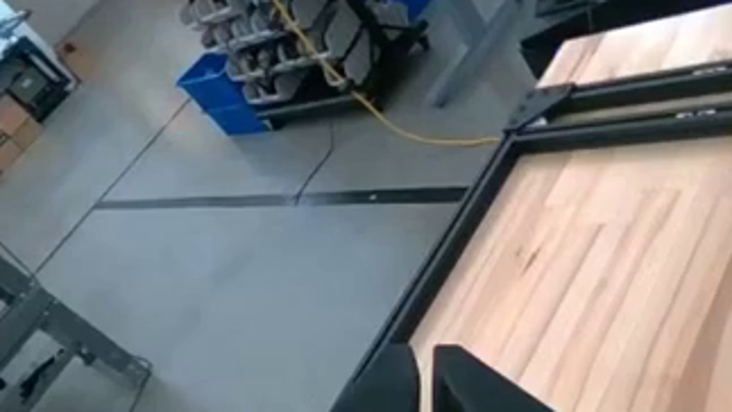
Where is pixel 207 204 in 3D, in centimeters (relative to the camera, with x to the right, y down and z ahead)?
(-84.1, -0.1, 388.4)

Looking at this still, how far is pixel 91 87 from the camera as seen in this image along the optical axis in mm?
6221

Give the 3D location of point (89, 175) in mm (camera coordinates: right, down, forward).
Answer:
(-2051, -221, 5433)

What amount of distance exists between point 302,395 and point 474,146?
107.8 centimetres

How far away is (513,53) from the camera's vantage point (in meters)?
3.00

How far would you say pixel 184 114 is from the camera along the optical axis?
529.4 centimetres

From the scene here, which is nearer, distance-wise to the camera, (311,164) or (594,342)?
(594,342)

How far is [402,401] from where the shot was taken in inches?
3.29

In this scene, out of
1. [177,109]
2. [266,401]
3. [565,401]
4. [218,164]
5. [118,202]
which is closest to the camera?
[565,401]

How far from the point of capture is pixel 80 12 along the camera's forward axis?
19.018ft

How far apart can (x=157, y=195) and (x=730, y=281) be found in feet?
13.92

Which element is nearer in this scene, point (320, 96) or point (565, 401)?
point (565, 401)

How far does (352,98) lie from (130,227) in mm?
1721

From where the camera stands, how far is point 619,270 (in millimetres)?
560

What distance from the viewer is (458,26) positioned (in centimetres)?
315.7

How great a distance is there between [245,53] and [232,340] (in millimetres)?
1585

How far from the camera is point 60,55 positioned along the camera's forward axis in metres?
5.80

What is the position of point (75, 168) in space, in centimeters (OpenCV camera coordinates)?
(-223.6, -28.2, 564.5)

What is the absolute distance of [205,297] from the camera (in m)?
3.12

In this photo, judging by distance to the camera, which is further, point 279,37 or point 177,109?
point 177,109

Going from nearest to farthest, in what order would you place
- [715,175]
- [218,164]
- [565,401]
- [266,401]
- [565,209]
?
[565,401] < [715,175] < [565,209] < [266,401] < [218,164]

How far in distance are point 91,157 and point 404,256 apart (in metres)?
3.96

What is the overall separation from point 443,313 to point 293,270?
7.199 feet
